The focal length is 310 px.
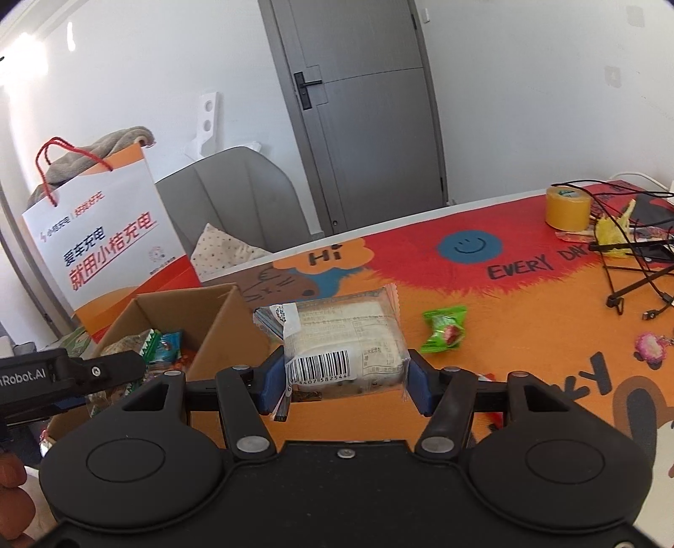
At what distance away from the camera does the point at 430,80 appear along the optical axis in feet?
5.11

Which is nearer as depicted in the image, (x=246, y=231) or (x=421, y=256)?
(x=421, y=256)

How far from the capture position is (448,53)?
1235 mm

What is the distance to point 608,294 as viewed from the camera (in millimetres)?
275

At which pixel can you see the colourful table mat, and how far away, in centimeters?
[527,321], 28.6 centimeters

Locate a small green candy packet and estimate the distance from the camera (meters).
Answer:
[445, 329], 0.275 meters

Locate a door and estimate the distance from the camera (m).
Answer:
(362, 109), 1.643 m

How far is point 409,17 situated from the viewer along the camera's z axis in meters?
1.34

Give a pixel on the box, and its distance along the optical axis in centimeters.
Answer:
(228, 329), 24.3 centimeters

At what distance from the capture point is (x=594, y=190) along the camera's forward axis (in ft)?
1.59

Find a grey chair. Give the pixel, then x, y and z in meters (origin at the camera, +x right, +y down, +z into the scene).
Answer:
[236, 197], at (-0.328, -0.241, 0.885)

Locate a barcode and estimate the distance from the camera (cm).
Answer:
(320,366), 11.5 cm

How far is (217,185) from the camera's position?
86.5cm

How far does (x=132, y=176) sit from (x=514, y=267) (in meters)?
0.52

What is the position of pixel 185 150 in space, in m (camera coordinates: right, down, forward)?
(-0.964, -0.766, 1.607)

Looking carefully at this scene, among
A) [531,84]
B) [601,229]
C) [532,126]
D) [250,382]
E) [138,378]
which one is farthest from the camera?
[532,126]

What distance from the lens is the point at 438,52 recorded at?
132.8cm

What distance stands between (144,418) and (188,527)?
0.03 m

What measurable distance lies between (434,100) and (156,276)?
1818 mm

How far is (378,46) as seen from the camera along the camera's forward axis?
1436 mm

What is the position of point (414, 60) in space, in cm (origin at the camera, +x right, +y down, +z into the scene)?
(40.0, -127.6, 149.6)

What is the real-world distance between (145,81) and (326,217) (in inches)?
58.54

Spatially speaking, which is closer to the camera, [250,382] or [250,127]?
[250,382]
